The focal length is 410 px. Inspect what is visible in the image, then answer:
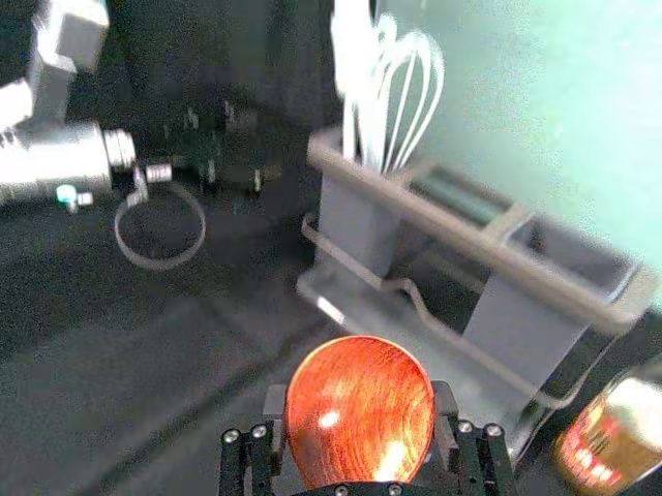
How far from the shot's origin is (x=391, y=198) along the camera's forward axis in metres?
0.270

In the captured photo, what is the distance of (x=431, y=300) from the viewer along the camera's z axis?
16.69 inches

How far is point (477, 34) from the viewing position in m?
0.719

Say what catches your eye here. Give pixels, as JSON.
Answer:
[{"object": "spoon bowl", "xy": [359, 414]}]

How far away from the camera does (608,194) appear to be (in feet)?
2.237

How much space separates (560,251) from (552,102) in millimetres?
544

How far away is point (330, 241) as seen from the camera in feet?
1.156

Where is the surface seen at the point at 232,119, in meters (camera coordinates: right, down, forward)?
(-0.101, -0.133, 0.417)

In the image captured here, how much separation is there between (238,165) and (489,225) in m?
0.240

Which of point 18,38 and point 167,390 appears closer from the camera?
point 167,390

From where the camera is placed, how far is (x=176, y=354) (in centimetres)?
34.7

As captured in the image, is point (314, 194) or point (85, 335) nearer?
point (85, 335)

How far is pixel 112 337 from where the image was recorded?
35.4cm

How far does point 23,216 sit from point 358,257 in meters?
0.390

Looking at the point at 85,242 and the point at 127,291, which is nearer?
the point at 127,291

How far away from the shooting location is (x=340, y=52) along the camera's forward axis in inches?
10.28

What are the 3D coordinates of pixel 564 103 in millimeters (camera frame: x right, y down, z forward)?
(388, -242, 670)

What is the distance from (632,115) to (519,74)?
18.5 cm
